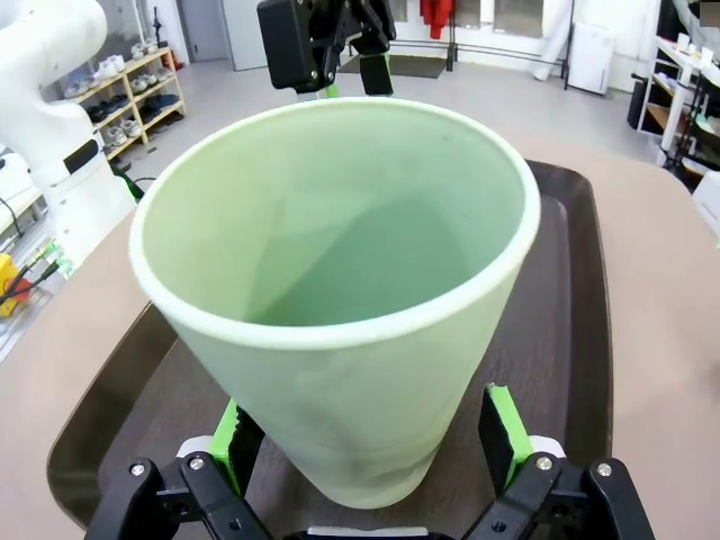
From the lens, point x=656, y=374 is about 20.8 cm away.
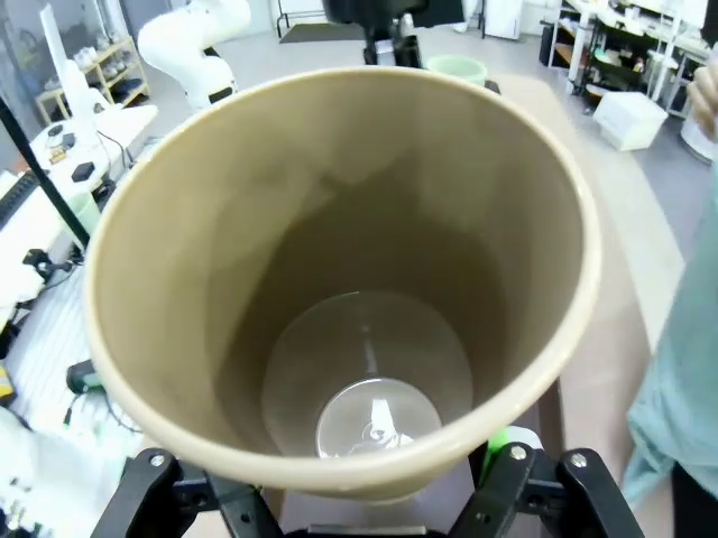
From the lens, point x=129, y=74 is about 288.1 cm away.
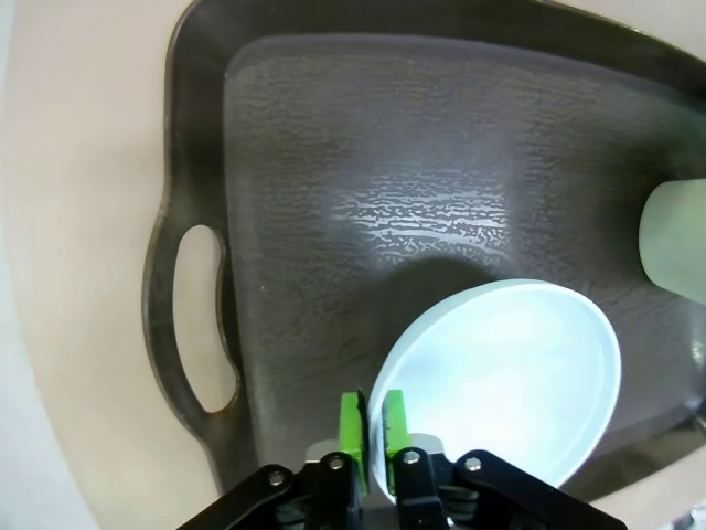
From the lens, point x=111, y=387 is about 16.5 cm away.
